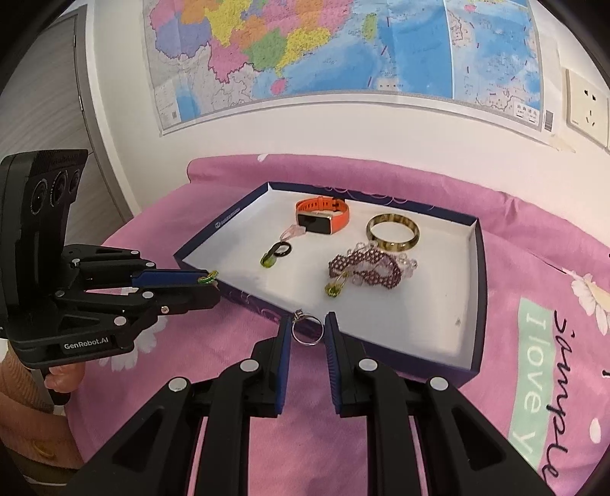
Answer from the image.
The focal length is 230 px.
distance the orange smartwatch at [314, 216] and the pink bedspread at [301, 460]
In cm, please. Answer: 23.3 centimeters.
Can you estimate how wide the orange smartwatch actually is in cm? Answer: 6.2 centimeters.
